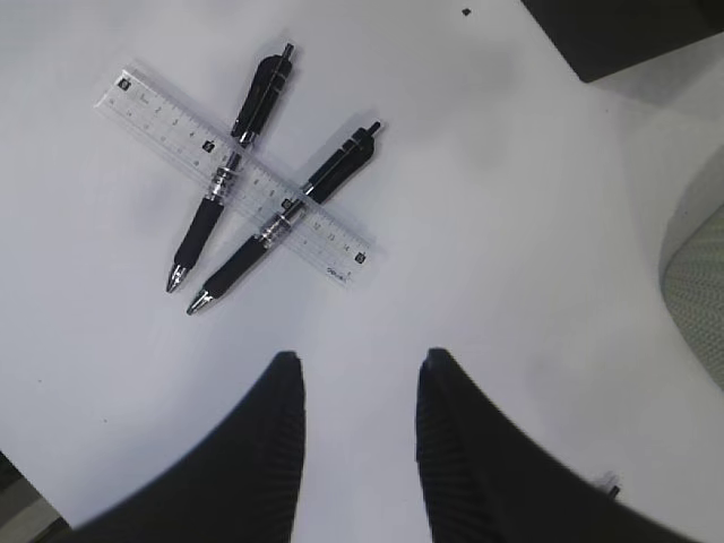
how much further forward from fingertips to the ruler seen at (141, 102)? About 20.2 cm
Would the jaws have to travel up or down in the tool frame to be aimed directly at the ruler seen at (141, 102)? Up
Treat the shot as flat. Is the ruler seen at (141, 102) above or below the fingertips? Above
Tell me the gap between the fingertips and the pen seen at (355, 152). About 20.0 cm
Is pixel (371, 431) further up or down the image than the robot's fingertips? Down
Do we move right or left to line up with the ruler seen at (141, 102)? Left
